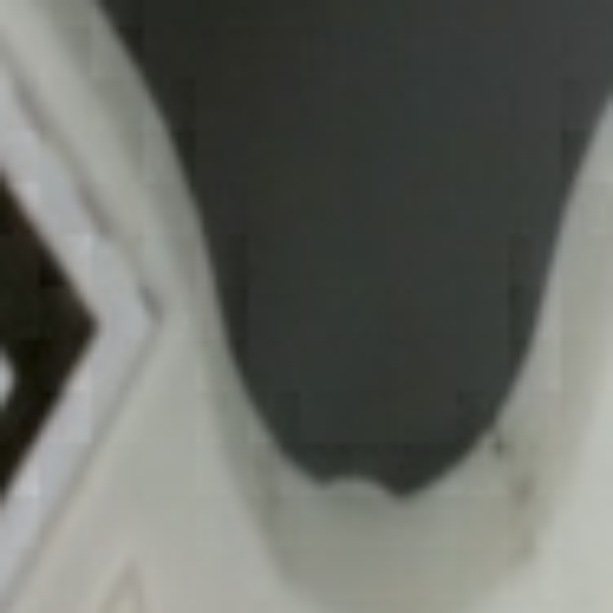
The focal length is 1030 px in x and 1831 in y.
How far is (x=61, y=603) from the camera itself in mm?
68

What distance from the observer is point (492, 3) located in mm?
165

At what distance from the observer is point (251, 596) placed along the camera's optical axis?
6.9 centimetres

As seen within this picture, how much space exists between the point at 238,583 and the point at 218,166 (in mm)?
102

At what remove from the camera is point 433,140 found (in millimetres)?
169

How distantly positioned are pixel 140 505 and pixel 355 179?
0.347ft

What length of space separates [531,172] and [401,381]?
3.0 centimetres

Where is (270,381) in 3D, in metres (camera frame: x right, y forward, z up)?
(-0.006, 0.175, -0.007)

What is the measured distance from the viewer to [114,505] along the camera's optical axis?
67mm

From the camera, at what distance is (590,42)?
167 millimetres

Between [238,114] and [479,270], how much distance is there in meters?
0.043

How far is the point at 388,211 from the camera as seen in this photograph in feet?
0.561

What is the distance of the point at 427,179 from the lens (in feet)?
0.559

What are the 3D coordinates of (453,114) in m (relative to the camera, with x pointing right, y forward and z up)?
(0.024, 0.168, 0.018)

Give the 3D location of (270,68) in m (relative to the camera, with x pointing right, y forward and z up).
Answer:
(-0.006, 0.165, 0.021)

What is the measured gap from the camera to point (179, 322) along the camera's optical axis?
0.065 m

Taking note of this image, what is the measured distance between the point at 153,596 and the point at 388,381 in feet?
0.363
